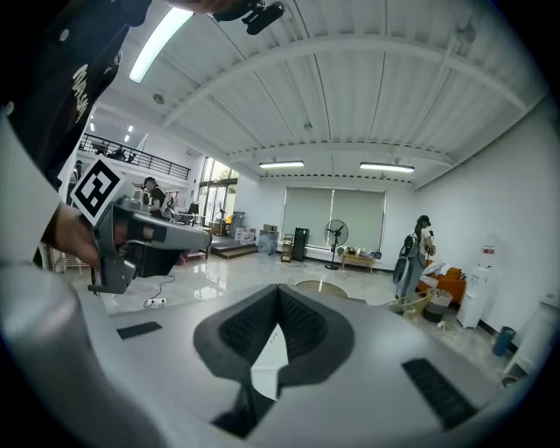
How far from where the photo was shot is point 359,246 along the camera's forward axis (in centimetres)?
369.2

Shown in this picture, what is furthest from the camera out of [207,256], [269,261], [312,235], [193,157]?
[193,157]

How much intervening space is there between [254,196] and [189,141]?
3115 mm

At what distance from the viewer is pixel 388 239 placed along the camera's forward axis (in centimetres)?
326.7

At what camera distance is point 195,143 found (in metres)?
2.444

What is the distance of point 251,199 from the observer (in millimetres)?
5192

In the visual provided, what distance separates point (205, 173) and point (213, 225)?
3.823 metres

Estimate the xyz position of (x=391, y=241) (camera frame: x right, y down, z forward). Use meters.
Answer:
(3.293, 0.614, 3.227)

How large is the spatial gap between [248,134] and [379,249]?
463.5 centimetres

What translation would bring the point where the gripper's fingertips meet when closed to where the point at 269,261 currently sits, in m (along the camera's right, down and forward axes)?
(-0.318, 1.063, 3.487)

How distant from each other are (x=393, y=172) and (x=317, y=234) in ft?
9.585

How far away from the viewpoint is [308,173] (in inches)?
164.94

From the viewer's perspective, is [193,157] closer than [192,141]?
No

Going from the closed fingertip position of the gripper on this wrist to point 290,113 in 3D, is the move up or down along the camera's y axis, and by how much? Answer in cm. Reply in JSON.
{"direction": "up", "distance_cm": 173.7}

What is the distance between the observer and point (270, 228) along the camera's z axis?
183.72 inches

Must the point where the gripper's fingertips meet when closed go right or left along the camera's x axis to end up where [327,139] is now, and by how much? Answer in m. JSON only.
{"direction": "right", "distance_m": 0.915}

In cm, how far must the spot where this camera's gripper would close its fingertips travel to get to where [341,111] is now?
233.8

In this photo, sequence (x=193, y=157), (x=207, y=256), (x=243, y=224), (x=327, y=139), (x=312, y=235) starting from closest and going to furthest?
(x=327, y=139) → (x=207, y=256) → (x=312, y=235) → (x=243, y=224) → (x=193, y=157)

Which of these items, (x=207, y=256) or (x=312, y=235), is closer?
(x=207, y=256)

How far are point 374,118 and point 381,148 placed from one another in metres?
0.691

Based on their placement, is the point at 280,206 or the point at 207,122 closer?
the point at 207,122

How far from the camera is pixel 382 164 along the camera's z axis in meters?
2.034

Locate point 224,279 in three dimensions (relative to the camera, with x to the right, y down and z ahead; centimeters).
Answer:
(-99.6, 103.3, 212.6)

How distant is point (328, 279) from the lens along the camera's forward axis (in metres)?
2.702

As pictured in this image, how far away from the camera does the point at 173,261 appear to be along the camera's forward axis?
0.145m

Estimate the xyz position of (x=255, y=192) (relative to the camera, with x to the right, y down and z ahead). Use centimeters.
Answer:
(-98.7, -117.0, 514.9)

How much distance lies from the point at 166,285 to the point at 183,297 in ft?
1.340
